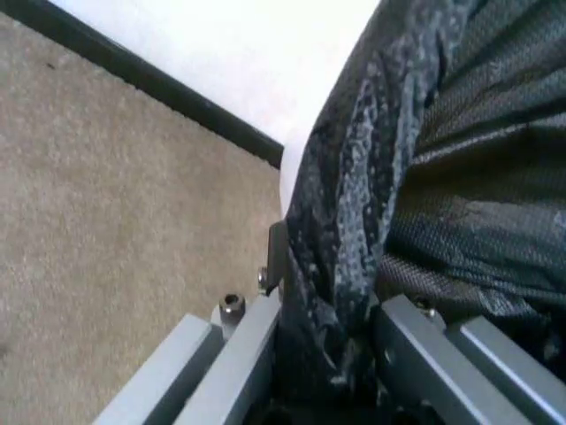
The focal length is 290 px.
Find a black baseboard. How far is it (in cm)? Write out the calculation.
Position in the image: (191, 104)
Endpoints: (137, 87), (150, 64)
Apparent size = √((150 − 137)² + (87 − 64)²) = 26 px
True size ≈ 4.1 cm
Depth = focal length × true size ÷ apparent size = 290 × 4.1 ÷ 26 = 45.7 cm
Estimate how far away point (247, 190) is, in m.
0.556
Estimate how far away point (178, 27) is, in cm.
37.1
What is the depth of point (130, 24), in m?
0.374
